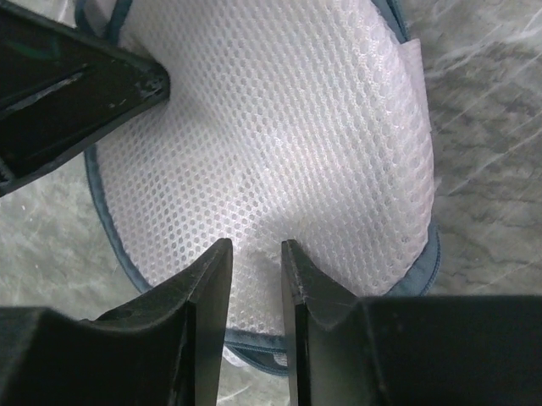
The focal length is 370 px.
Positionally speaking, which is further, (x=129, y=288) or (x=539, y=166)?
(x=129, y=288)

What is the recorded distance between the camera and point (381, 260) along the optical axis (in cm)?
12.3

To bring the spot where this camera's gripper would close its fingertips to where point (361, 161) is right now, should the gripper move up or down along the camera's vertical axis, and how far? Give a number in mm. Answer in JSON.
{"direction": "up", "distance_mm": 31}

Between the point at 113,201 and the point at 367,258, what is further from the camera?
the point at 113,201

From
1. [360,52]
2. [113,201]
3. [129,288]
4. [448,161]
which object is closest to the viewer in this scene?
[360,52]

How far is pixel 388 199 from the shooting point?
116 millimetres

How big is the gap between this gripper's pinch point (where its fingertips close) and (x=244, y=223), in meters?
0.01

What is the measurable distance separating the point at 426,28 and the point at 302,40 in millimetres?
44

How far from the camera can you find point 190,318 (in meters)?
0.08

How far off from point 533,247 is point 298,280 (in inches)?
3.29

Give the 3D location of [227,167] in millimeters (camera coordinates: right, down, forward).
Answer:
(-18, -14, 151)

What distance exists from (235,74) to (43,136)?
75 mm

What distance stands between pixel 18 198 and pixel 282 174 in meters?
0.23

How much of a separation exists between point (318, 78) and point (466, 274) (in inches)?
3.44

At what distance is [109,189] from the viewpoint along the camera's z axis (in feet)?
0.59

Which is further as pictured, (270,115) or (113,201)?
(113,201)

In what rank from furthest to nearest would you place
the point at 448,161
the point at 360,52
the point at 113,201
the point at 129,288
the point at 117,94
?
the point at 129,288 > the point at 113,201 > the point at 117,94 > the point at 448,161 > the point at 360,52

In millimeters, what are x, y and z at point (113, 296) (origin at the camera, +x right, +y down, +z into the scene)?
(-100, 59, 233)

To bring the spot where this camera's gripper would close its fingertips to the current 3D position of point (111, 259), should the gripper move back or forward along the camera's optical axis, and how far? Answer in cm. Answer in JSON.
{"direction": "forward", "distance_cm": 7.8}

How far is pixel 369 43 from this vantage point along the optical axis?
10.5 centimetres

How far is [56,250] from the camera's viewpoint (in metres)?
0.26

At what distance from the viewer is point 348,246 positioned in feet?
0.42

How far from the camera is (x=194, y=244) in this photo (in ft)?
0.53

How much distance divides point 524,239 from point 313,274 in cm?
7.6

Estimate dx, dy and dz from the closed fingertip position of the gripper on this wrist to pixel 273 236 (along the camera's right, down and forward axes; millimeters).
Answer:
(7, -5, -3)

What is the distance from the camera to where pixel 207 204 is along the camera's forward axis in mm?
157

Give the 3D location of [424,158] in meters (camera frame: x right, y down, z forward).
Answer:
(0.047, -0.014, 0.111)
